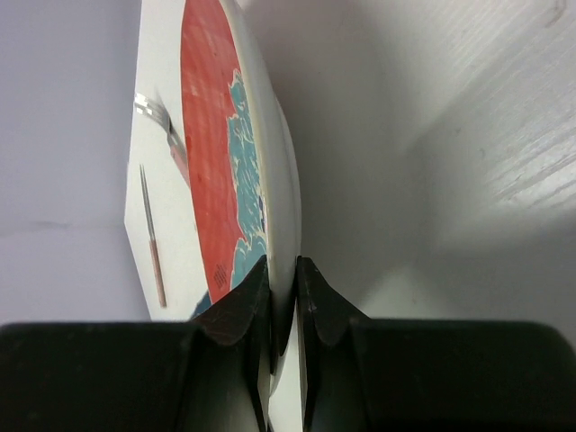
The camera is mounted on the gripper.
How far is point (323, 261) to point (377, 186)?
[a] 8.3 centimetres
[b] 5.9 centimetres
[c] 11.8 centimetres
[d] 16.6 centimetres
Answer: [b] 5.9 centimetres
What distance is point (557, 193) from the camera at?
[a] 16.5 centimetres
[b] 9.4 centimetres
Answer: [b] 9.4 centimetres
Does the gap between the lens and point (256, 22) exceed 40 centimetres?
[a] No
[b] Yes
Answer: [a] No
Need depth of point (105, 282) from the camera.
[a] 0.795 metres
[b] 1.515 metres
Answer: [a] 0.795 metres
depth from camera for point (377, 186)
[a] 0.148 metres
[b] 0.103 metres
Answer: [a] 0.148 metres
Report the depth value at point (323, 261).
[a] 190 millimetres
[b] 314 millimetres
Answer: [a] 190 millimetres
